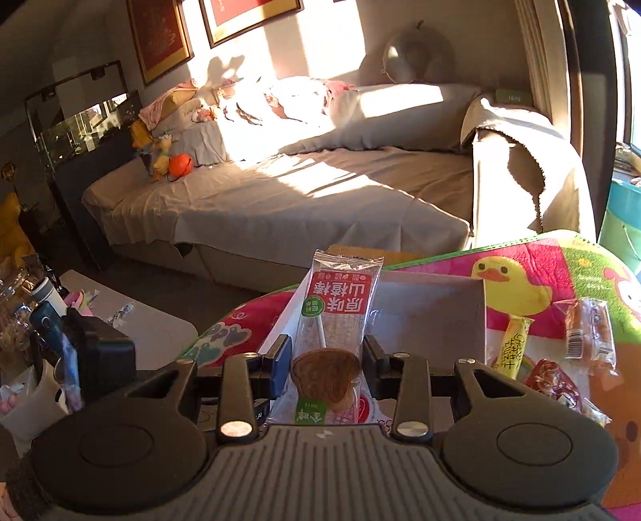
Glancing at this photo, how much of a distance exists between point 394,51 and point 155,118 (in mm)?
1610

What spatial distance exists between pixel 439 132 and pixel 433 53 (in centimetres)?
38.1

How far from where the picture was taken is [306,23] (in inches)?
45.73

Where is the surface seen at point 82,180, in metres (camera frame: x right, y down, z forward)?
(-1.802, -0.677, 1.606)

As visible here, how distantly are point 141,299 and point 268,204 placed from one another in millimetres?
1041

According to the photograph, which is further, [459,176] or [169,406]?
[459,176]

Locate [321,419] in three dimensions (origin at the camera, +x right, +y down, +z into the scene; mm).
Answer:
(-1, 63, 117)

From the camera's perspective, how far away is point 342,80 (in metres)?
1.299

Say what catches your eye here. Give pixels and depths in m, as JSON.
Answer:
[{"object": "hawthorn lollipop packet", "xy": [339, 317], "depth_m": 0.131}, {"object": "bright play mat", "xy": [561, 265], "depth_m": 0.346}, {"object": "yellow stick packet", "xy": [513, 347], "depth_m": 0.254}, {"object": "cardboard box", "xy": [433, 317], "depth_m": 0.325}, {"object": "grey-covered sofa", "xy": [305, 192], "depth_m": 0.933}, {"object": "red-wrapped sweet", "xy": [555, 383], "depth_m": 0.206}]

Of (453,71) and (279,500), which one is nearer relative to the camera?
(279,500)

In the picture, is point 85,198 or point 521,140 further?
point 85,198

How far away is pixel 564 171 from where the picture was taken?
436 millimetres

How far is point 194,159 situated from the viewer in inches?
68.73

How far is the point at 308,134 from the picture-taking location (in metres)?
1.318

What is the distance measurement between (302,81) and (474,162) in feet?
3.348

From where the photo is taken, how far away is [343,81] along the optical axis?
119.8cm

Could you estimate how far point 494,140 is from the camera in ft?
1.656

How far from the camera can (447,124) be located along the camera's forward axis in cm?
100.1
